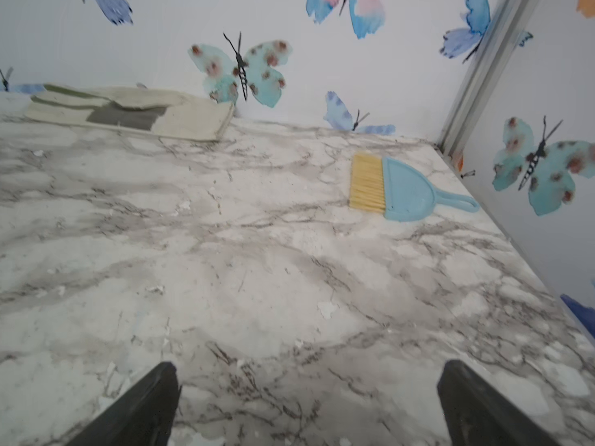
<question>Could you check if the spot at pixel (245, 0) is closer to the camera than 50 cm?</question>
<answer>yes</answer>
<question>Depth reading at the spot at pixel (149, 64)?</question>
<answer>It's roughly 43.5 cm from the lens.</answer>
<question>How far away from the viewer does the spot at pixel (476, 392) sit?</question>
<answer>Around 7.9 cm.</answer>
<question>Calculate the distance from the spot at pixel (326, 434) to the spot at pixel (512, 140).</question>
<answer>roughly 43.4 cm</answer>
<question>Depth to the spot at pixel (512, 140), please.</question>
<answer>About 38.5 cm from the camera.</answer>
<question>camera to the spot at pixel (259, 235) distance pls</question>
<answer>Roughly 25.4 cm.</answer>
<question>For my depth test, please say which of the spot at pixel (366, 82) and the spot at pixel (326, 434) is the farther object.</question>
<answer>It's the spot at pixel (366, 82).</answer>
<question>Find the real distance, not the image one, between the spot at pixel (476, 392) and the spot at pixel (259, 235).</question>
<answer>I'd say 19.9 cm.</answer>
